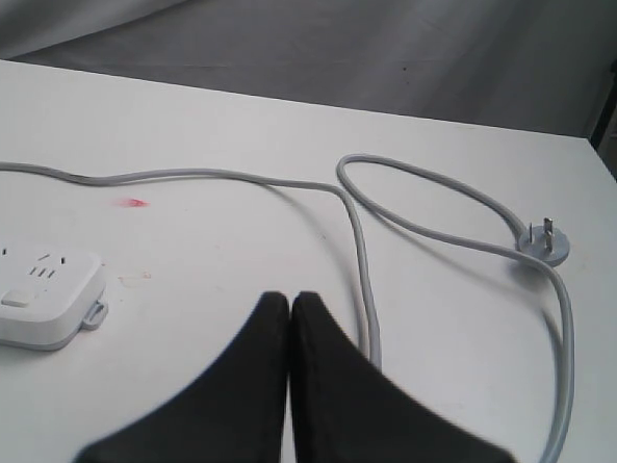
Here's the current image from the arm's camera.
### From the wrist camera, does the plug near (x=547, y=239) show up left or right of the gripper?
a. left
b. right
b. right

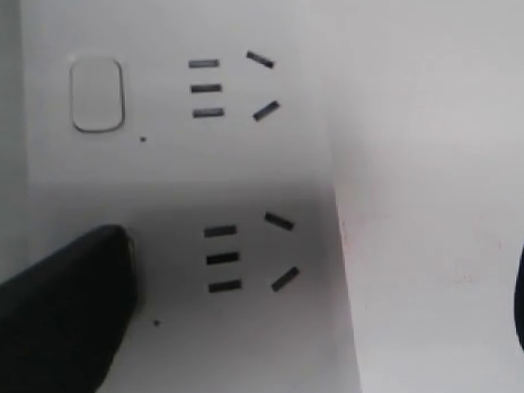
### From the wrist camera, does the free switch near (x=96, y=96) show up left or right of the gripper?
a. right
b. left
b. left

